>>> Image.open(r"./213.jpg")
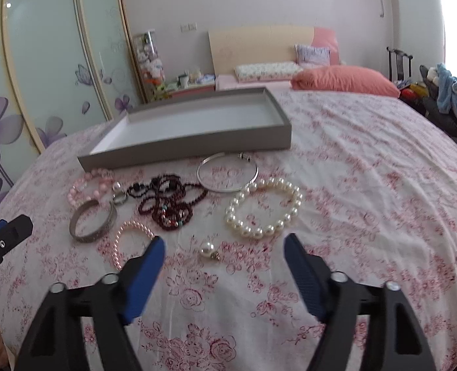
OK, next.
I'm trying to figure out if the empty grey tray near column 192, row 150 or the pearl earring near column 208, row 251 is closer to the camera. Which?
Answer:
pearl earring
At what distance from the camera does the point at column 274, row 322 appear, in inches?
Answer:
4.2
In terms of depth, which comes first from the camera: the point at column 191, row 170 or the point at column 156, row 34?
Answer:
point at column 191, row 170
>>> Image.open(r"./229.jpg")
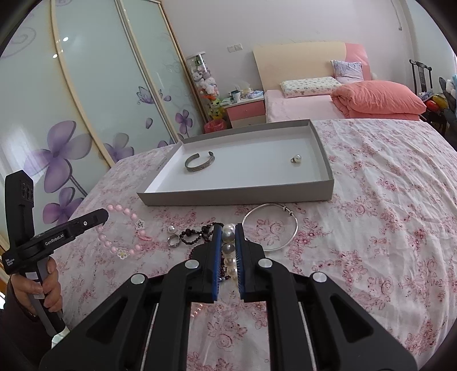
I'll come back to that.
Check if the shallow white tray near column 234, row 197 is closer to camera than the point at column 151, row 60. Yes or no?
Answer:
yes
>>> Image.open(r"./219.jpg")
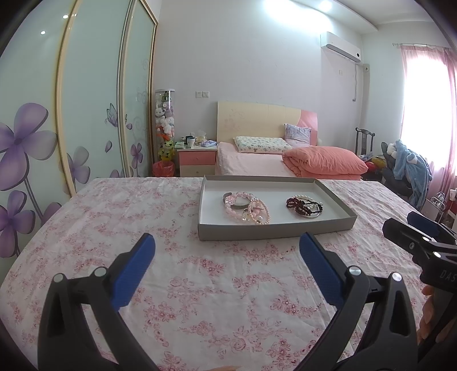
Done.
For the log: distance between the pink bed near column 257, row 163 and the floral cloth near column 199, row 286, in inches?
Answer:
59.7
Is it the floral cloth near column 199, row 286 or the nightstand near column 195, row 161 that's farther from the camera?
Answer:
nightstand
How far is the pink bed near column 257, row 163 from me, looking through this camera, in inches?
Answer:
64.7
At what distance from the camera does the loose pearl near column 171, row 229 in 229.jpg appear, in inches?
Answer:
9.6
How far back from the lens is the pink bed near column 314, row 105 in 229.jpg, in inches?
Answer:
48.4
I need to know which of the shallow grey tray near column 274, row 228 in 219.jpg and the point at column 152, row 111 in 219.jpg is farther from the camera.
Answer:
point at column 152, row 111 in 219.jpg
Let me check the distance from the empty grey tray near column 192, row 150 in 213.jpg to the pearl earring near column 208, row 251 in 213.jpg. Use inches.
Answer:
5.7
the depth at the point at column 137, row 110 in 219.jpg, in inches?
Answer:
62.0
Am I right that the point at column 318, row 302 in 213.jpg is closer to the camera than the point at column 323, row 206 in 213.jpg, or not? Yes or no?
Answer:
yes
